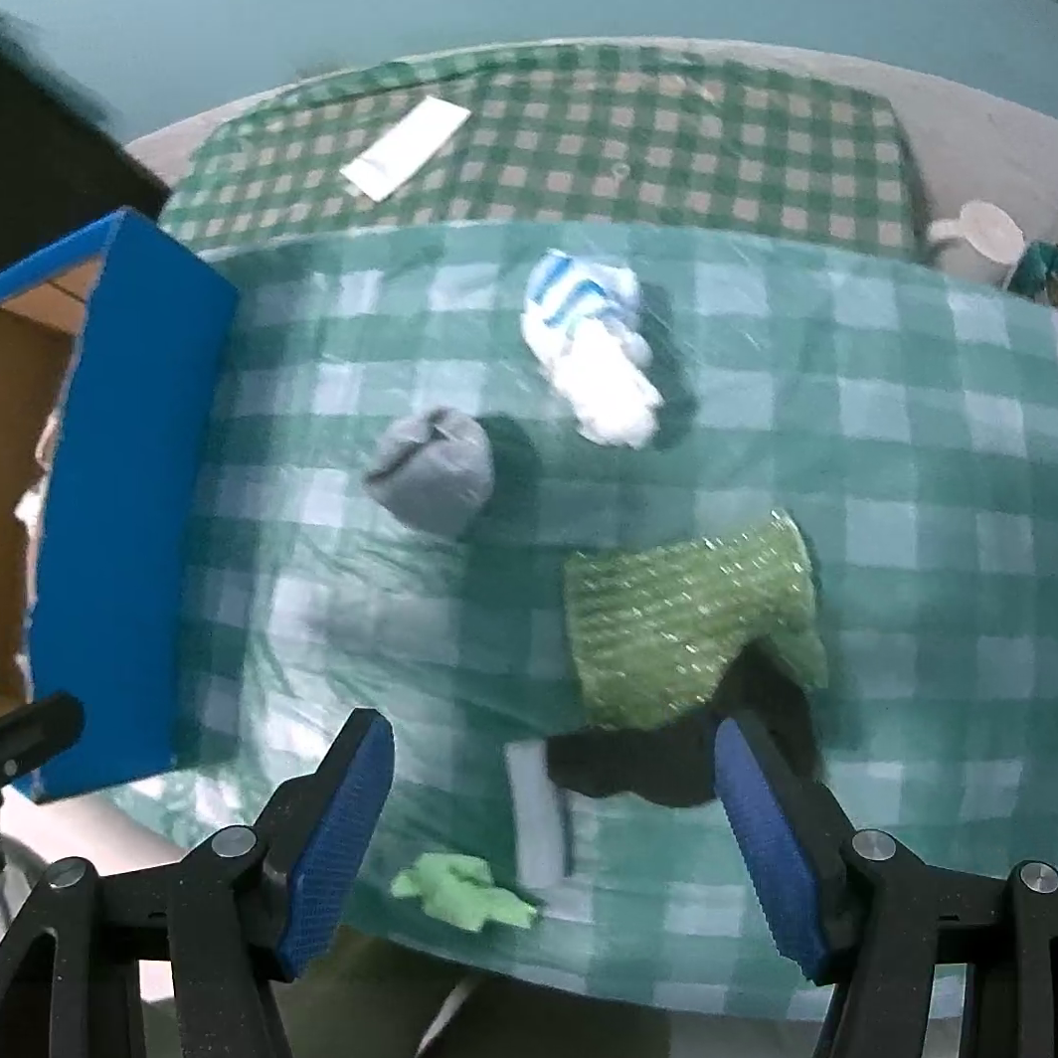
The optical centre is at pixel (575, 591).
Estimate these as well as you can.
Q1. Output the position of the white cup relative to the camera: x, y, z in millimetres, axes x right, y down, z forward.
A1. (655, -517, 649)

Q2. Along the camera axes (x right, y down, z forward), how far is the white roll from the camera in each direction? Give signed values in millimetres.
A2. (-8, 108, 261)

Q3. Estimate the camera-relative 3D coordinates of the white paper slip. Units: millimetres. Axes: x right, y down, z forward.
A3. (-210, -603, 712)

